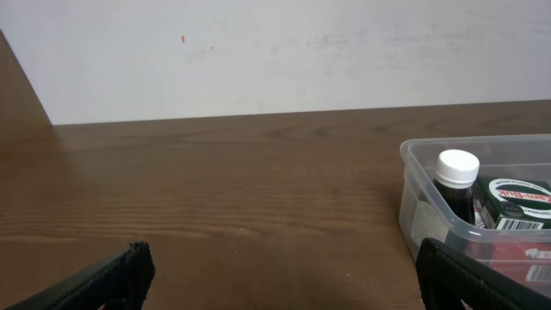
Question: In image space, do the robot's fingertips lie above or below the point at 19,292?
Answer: above

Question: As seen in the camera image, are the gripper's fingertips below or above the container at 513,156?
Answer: below

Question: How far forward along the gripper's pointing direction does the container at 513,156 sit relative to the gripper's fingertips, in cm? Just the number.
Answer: 19.3

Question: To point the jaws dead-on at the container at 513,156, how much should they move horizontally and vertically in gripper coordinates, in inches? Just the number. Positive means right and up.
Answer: 9.9, -2.3

